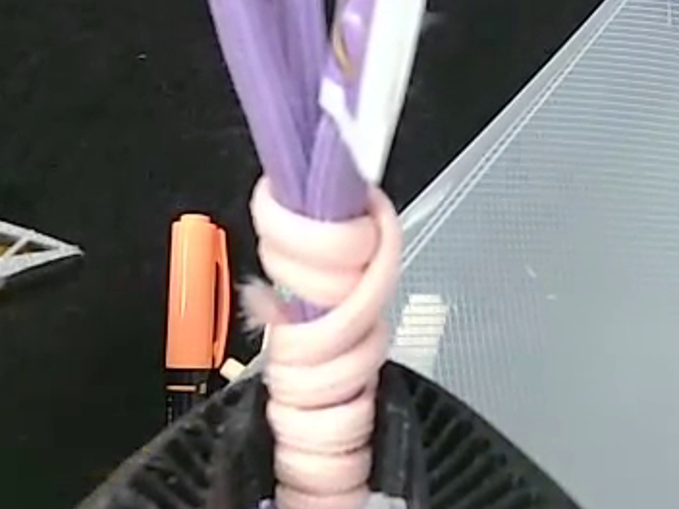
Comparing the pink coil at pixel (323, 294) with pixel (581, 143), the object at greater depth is pixel (581, 143).
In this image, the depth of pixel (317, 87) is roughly 74 mm.
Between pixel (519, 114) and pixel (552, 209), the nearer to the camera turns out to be pixel (552, 209).
